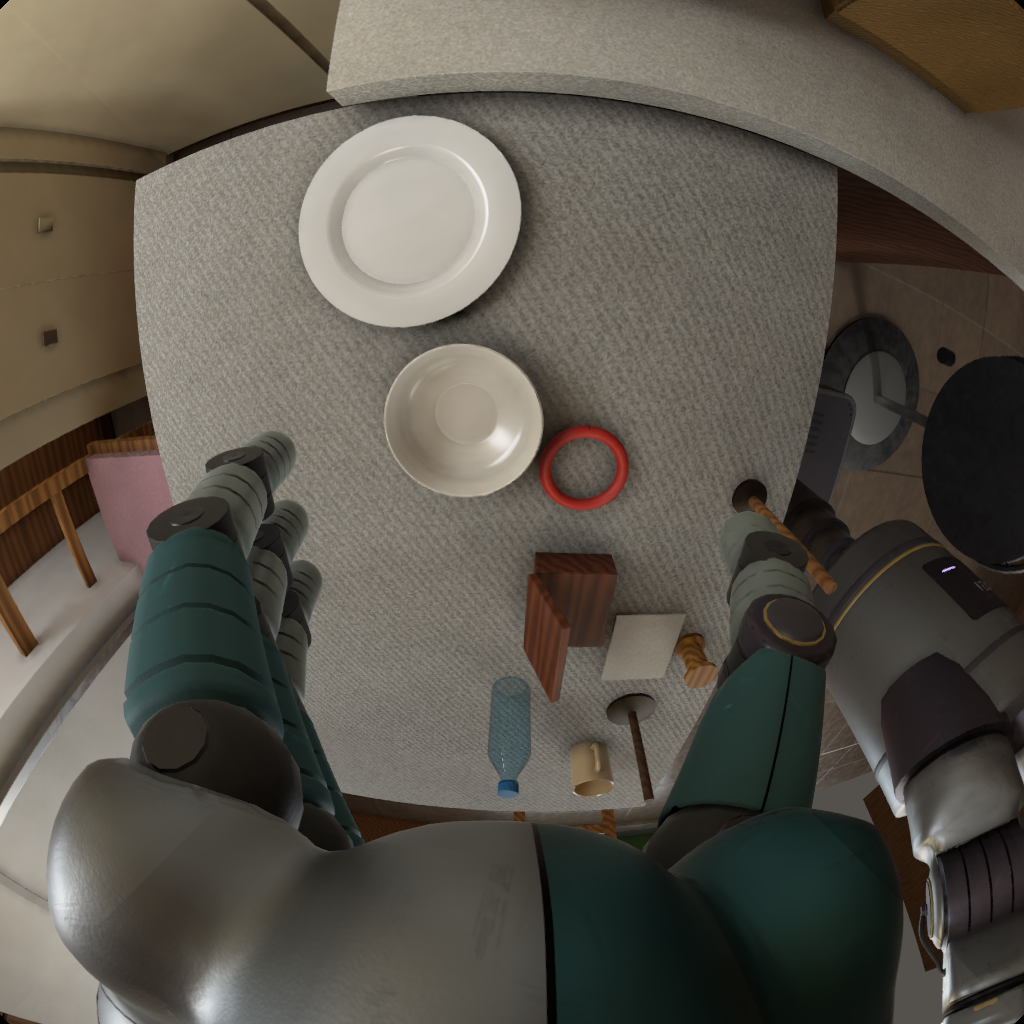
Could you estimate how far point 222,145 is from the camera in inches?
12.99

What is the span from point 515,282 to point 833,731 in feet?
11.293

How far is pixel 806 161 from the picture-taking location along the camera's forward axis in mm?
331

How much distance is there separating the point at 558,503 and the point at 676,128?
50.5 cm

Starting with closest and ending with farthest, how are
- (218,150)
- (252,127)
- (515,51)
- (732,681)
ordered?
1. (732,681)
2. (515,51)
3. (218,150)
4. (252,127)

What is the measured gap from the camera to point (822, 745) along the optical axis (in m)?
2.304

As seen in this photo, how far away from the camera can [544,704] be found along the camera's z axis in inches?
30.32

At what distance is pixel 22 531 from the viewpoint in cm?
82.2

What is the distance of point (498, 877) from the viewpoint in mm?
30

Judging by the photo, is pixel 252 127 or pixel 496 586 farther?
pixel 252 127

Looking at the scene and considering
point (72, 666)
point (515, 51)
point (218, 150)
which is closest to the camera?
point (515, 51)

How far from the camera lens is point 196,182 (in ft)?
1.151

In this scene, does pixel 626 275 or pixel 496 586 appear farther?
pixel 496 586

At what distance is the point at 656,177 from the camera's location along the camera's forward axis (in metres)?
0.372

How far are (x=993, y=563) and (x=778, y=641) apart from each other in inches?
50.88

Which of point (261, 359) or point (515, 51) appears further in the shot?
point (261, 359)

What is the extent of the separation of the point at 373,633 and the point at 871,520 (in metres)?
1.946

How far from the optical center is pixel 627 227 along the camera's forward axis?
405 mm

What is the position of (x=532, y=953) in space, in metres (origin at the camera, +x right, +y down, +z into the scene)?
(0.002, 0.034, 0.021)

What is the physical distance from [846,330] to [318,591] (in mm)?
1648

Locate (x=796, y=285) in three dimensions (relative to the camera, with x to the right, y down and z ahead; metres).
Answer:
(0.364, -0.290, 0.417)

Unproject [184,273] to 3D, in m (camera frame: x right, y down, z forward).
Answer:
(-0.454, -0.330, 0.413)

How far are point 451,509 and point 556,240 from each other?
0.365 m
